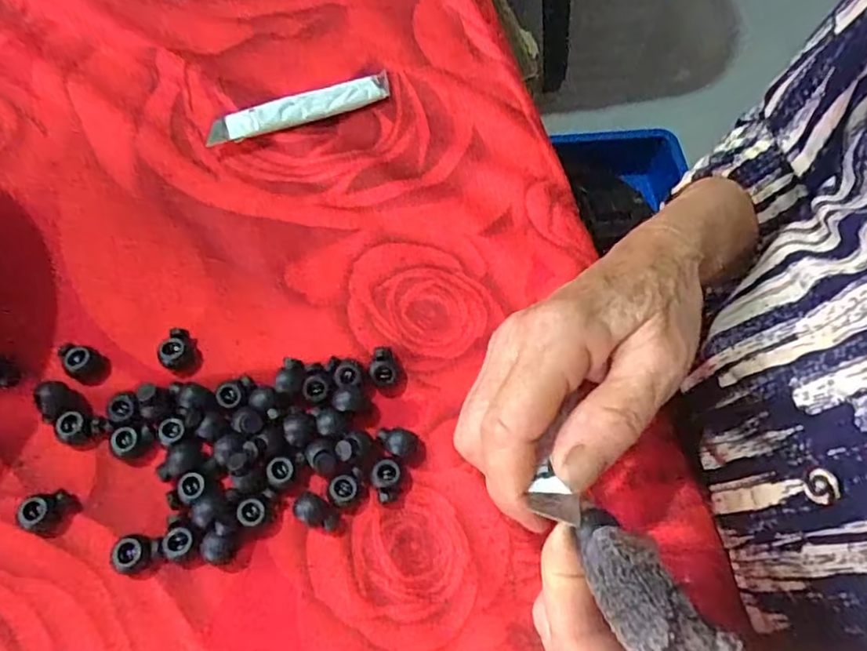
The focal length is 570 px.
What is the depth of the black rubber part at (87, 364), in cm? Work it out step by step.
Endpoints: (60, 363), (109, 364)
Actual size ~ 2.3 cm
Size in the image = sqrt((109 - 60)**2 + (364 - 363)**2) = 49 px
Depth = focal length * actual size / size in the image = 570 * 2.3 / 49 = 26.8 cm
